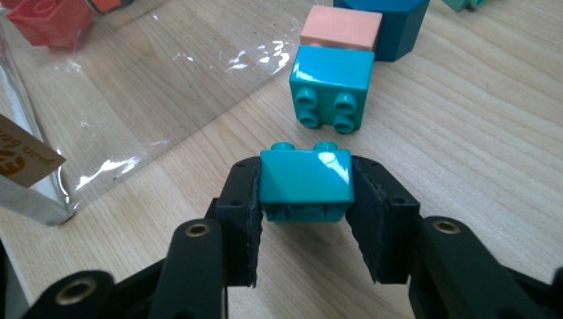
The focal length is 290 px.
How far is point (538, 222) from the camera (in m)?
0.111
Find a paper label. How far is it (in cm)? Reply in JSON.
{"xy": [20, 160], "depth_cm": 11.5}
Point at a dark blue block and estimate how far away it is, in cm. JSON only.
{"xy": [399, 31], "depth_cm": 13.2}
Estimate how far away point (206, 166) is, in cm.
14.3
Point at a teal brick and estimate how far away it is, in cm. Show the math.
Position in the image: (306, 176)
Edges: (260, 182), (352, 182)
Span in the image = 352 - 260 = 92 px
Actual span ≈ 2.7 cm
Depth = focal length × actual span / span in the image = 290 × 2.7 / 92 = 8.5 cm
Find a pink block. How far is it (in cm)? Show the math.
Position in the image: (341, 27)
Edges: (304, 24), (377, 31)
Span in the image = √((377 - 304)² + (31 - 24)²) = 73 px
Actual span ≈ 3.1 cm
Depth = focal length × actual span / span in the image = 290 × 3.1 / 73 = 12.3 cm
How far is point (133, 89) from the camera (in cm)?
17.0
